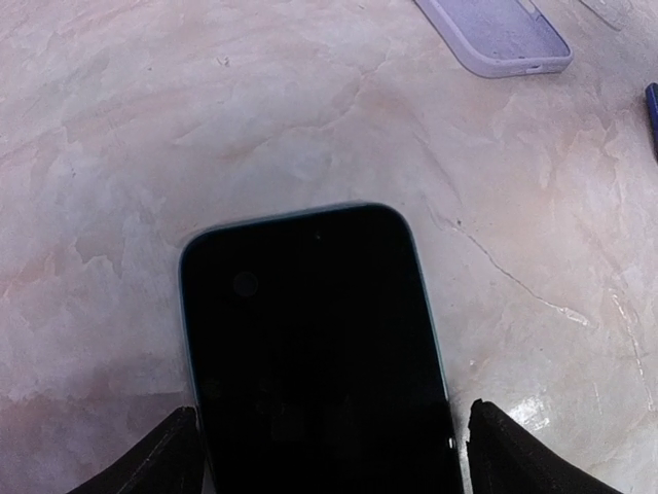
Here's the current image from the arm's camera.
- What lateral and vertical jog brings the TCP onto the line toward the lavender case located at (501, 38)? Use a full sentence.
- The sideways and vertical offset from the gripper's axis to the lavender case is 8.9 centimeters right and 11.8 centimeters up.
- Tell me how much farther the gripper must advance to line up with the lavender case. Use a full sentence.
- Projected onto the approach axis, the distance from the fingertips to the lavender case comes to 12.4 centimeters.
